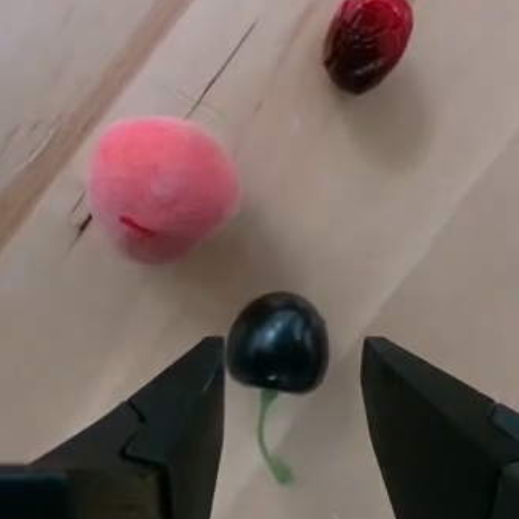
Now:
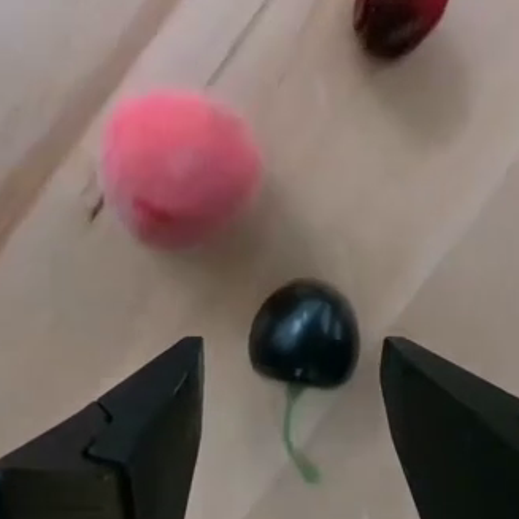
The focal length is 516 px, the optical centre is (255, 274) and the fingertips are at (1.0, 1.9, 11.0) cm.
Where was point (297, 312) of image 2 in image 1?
[271, 322]
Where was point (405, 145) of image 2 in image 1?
[372, 169]
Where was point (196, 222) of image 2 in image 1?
[177, 240]
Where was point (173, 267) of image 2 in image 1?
[155, 280]
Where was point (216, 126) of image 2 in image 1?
[197, 152]
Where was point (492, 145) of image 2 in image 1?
[452, 170]
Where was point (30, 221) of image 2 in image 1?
[22, 235]
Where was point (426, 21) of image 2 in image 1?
[388, 60]
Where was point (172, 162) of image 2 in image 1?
[156, 185]
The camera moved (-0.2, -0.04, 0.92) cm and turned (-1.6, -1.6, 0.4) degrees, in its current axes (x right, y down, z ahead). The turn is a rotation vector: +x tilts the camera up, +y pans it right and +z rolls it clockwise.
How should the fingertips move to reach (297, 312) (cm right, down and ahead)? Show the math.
In image 1: (271, 322)
Lens distortion: small
Corrected for the turn = (271, 322) rotated by (1.6, 1.6, -0.4) degrees = (286, 307)
Shift in x = 286 - 297 = -11 px
Pixels from centre = 286 - 255 = 31 px
Depth = (focal length · move right - pixels from centre · move ahead) / shift = (516 · (-0.2) - 31 · 0.92) / (-11) = (-103.2 - 28.52) / (-11) = -131.72 / (-11) = 12.0 cm
Right of the camera = (x - centre x) · depth / focal length = (297 - 255) · 12.0 / 516 = 1.0 cm
Down from the camera = (y - centre y) · depth / focal length = (312 - 274) · 12.0 / 516 = 0.9 cm
Offset = (right, down, depth) - fingertips = (1.0, 0.9, 12.0) - (1.0, 1.9, 11.0) = (0.0, -1.0, 1.0) cm
Would the fingertips close on that exact spot? maybe
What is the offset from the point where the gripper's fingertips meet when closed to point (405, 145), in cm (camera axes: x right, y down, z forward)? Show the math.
In image 1: (372, 169)
Lens distortion: small
Corrected for the turn = (372, 169) rotated by (1.6, 1.6, -0.4) degrees = (387, 152)
Shift in x = 387 - 405 = -18 px
Pixels from centre = 387 - 255 = 132 px
Depth = (focal length · move right - pixels from centre · move ahead) / shift = (516 · (-0.2) - 132 · 0.92) / (-18) = (-103.2 - 121.44) / (-18) = -224.64 / (-18) = 12.5 cm
Right of the camera = (x - centre x) · depth / focal length = (405 - 255) · 12.5 / 516 = 3.6 cm
Down from the camera = (y - centre y) · depth / focal length = (145 - 274) · 12.5 / 516 = -3.1 cm
Offset = (right, down, depth) - fingertips = (3.6, -3.1, 12.5) - (1.0, 1.9, 11.0) = (2.6, -5.0, 1.5) cm
Would the fingertips close on that exact spot? no
